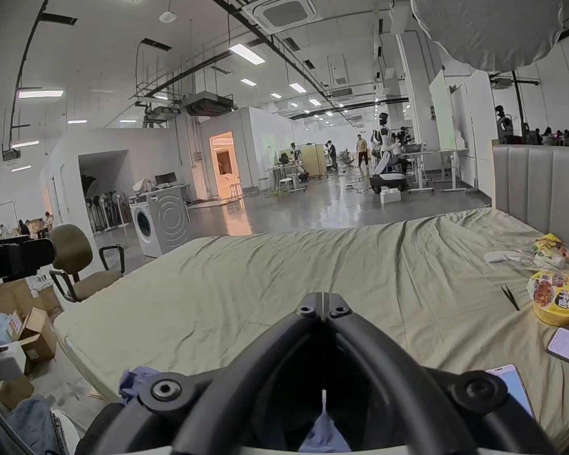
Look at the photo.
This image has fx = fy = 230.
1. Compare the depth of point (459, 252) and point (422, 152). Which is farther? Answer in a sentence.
I think point (422, 152).
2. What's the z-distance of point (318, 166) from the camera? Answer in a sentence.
It's roughly 719.3 cm from the lens.
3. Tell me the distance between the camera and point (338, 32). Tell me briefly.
519.2 cm or so.
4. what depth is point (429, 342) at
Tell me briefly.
Somewhere near 38.3 cm.
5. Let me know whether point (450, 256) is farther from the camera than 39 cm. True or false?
true
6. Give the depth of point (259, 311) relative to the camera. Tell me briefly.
65.7 cm.
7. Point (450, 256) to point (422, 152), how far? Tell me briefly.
Estimated: 377.0 cm.
